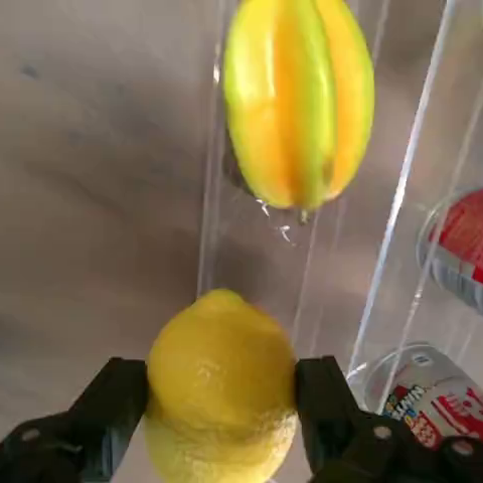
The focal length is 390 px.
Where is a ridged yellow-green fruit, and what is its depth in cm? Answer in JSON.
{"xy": [298, 69], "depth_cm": 15.6}
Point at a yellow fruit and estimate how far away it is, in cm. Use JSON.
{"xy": [219, 420], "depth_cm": 12.0}
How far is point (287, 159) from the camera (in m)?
0.176
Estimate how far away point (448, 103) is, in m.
0.243
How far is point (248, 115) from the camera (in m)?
0.168
